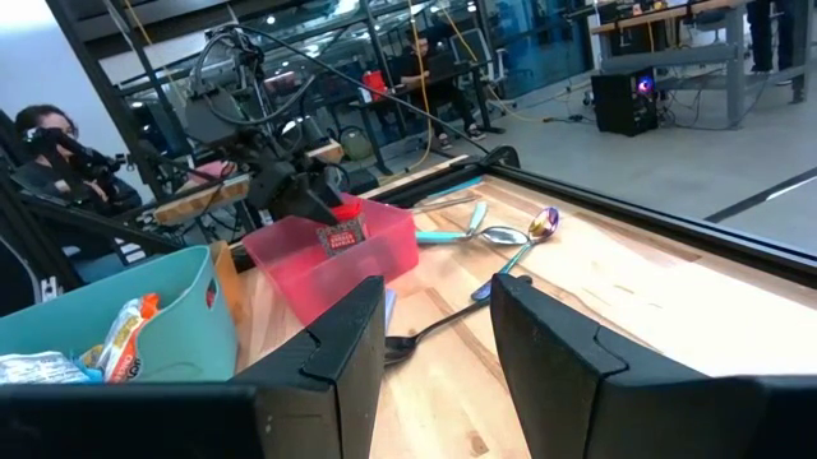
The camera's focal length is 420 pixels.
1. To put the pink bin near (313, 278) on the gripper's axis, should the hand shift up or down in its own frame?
Down.
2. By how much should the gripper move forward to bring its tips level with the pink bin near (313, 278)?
Approximately 12.4 in.
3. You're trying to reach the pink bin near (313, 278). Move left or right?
Left.
